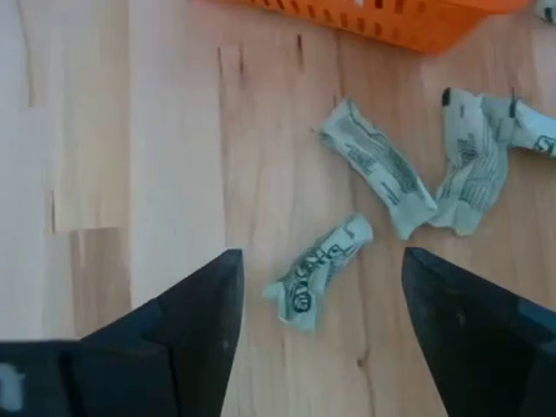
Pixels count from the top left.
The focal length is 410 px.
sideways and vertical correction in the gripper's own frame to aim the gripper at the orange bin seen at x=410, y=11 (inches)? right by 1.2 inches, up by 2.6 inches
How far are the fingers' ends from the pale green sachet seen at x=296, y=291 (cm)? 4.9 centimetres
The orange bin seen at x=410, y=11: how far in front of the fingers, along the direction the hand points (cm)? 4.9 centimetres
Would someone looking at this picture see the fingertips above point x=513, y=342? yes
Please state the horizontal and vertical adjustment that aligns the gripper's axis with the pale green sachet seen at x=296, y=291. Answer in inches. left by 0.3 inches, down by 1.2 inches
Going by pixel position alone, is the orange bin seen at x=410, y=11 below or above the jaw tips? above
